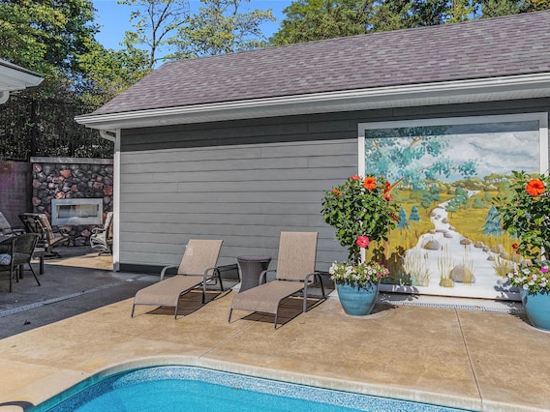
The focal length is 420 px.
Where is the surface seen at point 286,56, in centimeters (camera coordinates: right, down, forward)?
(22, -298, 837)

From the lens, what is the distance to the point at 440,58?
21.0ft

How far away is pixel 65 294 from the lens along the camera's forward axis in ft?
20.6

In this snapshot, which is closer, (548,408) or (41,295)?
(548,408)

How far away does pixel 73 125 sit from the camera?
12249mm

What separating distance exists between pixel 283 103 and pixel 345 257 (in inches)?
97.7

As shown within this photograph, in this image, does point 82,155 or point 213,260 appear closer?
point 213,260

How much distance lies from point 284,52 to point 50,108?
7.25 m

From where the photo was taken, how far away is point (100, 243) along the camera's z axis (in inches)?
388

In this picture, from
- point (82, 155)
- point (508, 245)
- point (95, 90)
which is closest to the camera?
point (508, 245)

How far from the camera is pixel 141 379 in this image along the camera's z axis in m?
3.68

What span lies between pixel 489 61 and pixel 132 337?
580cm

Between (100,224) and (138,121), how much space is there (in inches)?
214

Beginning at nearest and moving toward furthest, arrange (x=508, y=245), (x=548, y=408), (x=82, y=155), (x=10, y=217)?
(x=548, y=408) → (x=508, y=245) → (x=10, y=217) → (x=82, y=155)

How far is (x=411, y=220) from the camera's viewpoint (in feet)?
20.0

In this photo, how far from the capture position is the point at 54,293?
249 inches

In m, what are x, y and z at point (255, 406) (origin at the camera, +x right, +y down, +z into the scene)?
(-0.16, 1.58, 3.30)

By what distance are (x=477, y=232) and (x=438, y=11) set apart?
17181 mm

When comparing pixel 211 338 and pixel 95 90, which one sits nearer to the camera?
pixel 211 338

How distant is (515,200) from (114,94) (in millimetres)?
16177

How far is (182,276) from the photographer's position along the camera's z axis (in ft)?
19.7

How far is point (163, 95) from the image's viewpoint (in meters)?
7.84

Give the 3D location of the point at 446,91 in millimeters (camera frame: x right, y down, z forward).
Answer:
(2202, -1470, 5374)
